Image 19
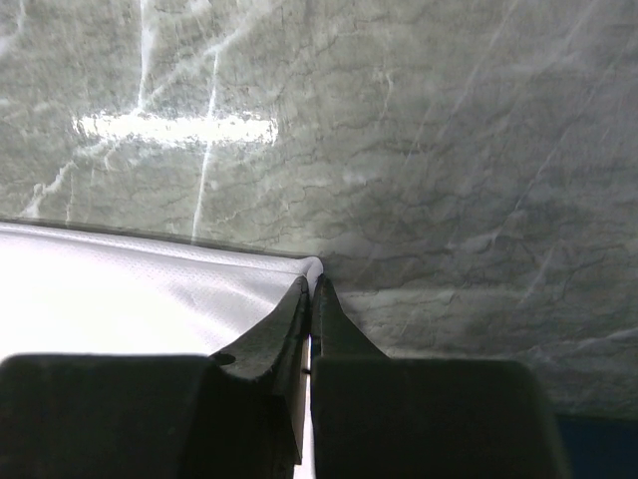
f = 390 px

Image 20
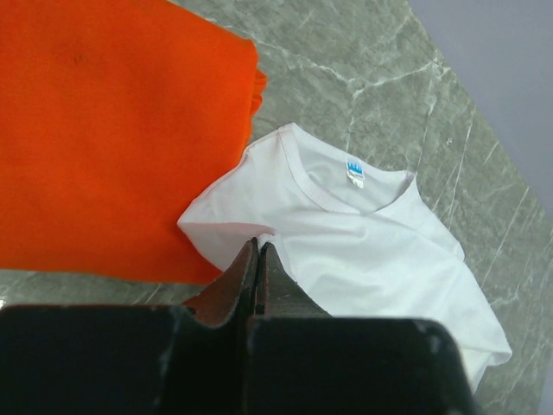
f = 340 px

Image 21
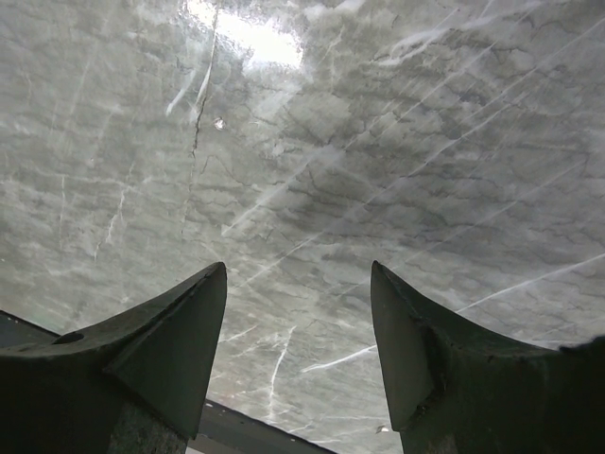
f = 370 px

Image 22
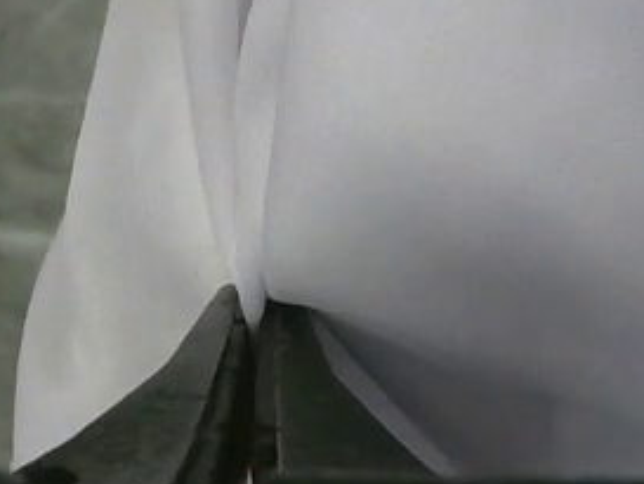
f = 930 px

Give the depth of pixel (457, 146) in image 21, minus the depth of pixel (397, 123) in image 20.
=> -0.285 meters
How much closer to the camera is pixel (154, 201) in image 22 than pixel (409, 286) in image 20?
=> 0.246 meters
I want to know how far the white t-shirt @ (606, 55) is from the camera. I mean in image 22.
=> 0.117 meters
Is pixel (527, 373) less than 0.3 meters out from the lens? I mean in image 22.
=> yes
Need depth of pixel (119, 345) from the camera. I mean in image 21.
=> 0.069 meters
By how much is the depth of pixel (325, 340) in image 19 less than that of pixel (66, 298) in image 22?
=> 0.095 meters
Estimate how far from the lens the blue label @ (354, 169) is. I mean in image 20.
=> 0.377 meters
